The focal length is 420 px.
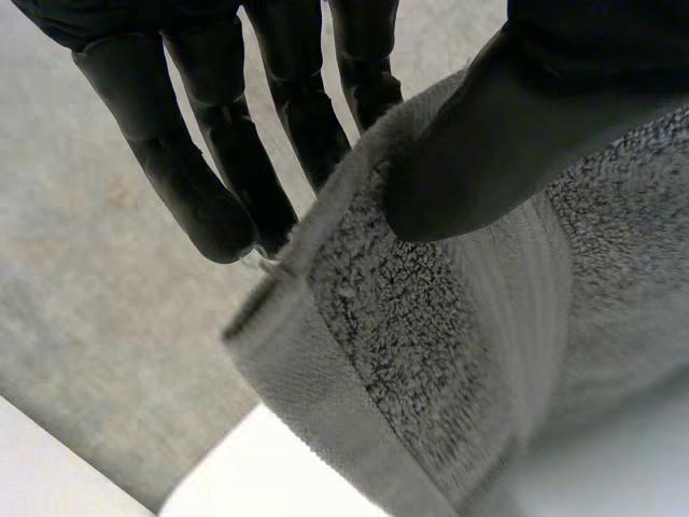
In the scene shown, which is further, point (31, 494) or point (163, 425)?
point (163, 425)

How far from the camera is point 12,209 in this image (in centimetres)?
60.2

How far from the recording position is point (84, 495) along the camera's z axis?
23.08 inches

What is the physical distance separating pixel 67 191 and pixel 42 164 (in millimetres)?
48

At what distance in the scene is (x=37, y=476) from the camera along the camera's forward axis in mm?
544

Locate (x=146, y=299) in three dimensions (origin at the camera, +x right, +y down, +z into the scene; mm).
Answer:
(-315, 60, 669)

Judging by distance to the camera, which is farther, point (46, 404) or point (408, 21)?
point (408, 21)

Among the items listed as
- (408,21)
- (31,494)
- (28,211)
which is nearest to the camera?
(31,494)

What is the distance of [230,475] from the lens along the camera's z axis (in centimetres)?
62.6

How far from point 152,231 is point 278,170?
0.743ft

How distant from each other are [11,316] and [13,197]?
17.1 cm

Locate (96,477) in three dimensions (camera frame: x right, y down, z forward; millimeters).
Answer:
(-377, 326, 633)

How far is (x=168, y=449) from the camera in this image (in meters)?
0.692

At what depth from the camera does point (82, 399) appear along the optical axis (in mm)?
645

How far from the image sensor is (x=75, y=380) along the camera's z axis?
641 millimetres

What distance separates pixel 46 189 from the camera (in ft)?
2.016

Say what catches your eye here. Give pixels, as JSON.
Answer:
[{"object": "towel", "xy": [431, 357]}]

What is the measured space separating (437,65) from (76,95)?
0.624m
